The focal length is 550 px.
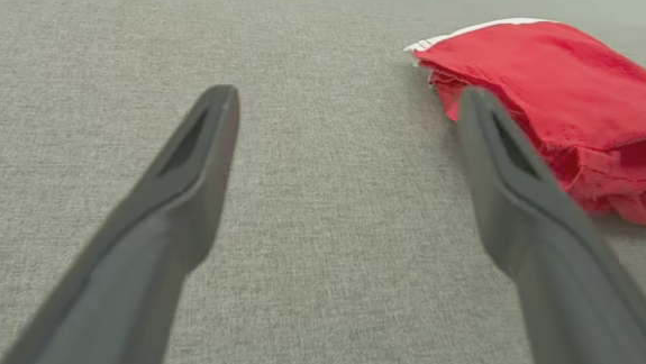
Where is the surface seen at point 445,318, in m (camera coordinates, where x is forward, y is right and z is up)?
(0.238, 0.051, -0.055)

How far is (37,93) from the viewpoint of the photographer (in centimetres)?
28.4

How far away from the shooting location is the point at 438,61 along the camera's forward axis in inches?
12.56

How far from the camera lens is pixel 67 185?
0.813ft

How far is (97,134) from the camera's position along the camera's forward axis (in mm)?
272

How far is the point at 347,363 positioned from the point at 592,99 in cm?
19.9

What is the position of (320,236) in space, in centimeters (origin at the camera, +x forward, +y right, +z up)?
(25.3, -0.1, -2.3)

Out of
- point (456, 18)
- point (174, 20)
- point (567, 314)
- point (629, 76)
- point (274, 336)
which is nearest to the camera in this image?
point (567, 314)

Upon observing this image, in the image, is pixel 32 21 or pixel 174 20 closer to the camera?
pixel 32 21

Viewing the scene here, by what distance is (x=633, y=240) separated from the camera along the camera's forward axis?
28.8cm

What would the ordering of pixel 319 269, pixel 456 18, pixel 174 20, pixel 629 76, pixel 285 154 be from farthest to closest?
pixel 456 18
pixel 174 20
pixel 629 76
pixel 285 154
pixel 319 269

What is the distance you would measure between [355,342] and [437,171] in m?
0.109

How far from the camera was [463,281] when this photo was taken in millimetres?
251

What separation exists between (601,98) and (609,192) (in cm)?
6.5

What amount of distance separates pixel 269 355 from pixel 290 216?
64 mm

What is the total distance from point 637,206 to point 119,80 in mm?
284

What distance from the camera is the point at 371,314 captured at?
0.233m

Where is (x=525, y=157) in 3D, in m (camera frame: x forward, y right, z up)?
(0.090, 0.033, 0.004)

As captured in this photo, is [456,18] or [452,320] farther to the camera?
[456,18]

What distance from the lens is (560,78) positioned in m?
0.310

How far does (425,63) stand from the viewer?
1.061 ft

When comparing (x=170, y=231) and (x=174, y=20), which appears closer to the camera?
(x=170, y=231)
